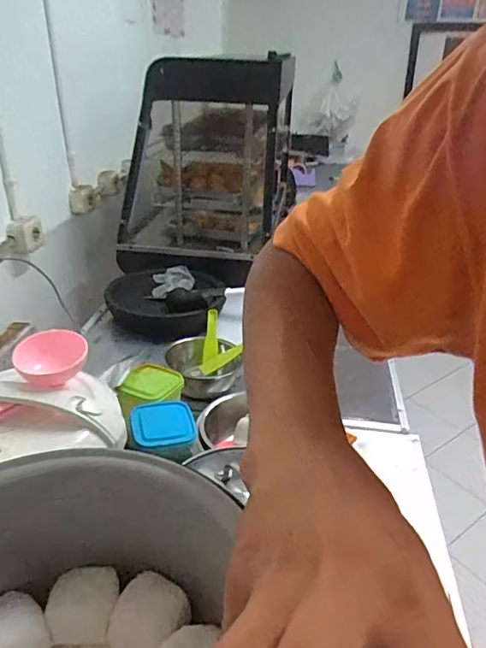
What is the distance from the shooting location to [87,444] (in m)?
0.655

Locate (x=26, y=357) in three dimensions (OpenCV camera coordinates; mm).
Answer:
(-303, 47, 696)

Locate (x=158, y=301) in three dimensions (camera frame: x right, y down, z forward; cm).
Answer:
(-24.3, -6.5, 142.9)

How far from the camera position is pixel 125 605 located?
506 millimetres

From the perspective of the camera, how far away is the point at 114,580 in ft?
1.712

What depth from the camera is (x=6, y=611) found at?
48.4 cm

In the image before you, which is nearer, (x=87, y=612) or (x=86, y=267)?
(x=87, y=612)

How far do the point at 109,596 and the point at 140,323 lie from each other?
0.842m

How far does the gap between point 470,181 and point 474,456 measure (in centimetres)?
192.0

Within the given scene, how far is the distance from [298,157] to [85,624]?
2.422 metres

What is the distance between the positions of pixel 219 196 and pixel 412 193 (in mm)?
1245

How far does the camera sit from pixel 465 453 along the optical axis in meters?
1.927

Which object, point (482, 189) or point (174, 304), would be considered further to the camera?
point (174, 304)

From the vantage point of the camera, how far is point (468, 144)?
255 mm

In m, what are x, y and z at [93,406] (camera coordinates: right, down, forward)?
(-0.204, 0.113, 0.677)

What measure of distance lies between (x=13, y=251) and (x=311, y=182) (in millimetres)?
1747

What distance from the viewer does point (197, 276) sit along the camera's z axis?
1.510m

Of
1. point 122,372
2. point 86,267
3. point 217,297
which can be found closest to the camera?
point 122,372

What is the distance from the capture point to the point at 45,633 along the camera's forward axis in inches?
18.98

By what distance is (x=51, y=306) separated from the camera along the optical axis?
130.5 centimetres

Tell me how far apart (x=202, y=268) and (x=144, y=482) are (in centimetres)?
107.3

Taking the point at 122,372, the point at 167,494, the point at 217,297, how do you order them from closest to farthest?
the point at 167,494 → the point at 122,372 → the point at 217,297
